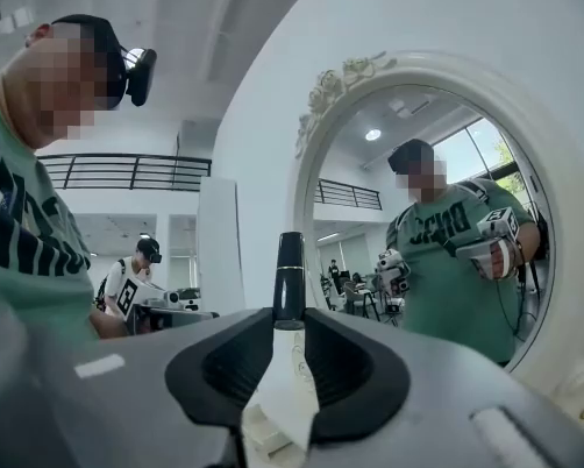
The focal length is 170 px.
The camera sees the tube seen at column 287, row 273 at a depth of 122 mm.
The camera sees the surface at column 299, row 320 at a depth of 108 mm.
The camera sees the surface at column 166, row 363 at a depth of 46 mm.
